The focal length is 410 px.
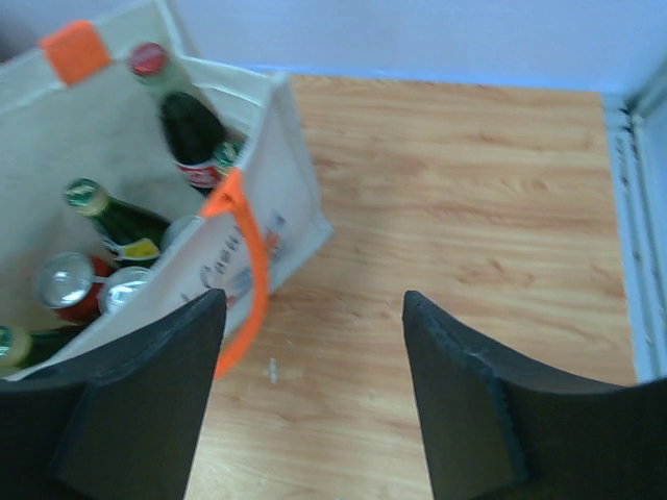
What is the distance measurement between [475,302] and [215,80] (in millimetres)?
343

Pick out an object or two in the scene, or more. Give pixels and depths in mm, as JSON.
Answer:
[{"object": "cola bottle", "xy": [188, 125], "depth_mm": 328}]

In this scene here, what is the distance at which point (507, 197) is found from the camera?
49.1 cm

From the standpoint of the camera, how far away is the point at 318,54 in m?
0.56

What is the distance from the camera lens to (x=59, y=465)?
0.201ft

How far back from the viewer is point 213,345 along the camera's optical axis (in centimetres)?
13.3

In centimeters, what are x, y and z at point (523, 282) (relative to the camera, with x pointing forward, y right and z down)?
(45.2, 21.7, 4.0)

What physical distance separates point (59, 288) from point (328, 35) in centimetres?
42.7

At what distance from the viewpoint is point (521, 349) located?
0.43m

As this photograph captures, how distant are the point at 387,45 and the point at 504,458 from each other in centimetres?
55.3

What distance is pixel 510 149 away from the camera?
20.26 inches

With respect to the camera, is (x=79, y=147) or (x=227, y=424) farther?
(x=227, y=424)

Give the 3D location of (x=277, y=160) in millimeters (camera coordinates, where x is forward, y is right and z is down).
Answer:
(297, -39, -63)

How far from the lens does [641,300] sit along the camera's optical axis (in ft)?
1.50

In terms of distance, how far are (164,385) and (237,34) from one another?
555mm

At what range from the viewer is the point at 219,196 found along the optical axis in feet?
0.80

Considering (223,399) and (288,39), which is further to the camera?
(288,39)

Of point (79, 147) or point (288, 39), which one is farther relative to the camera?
point (288, 39)
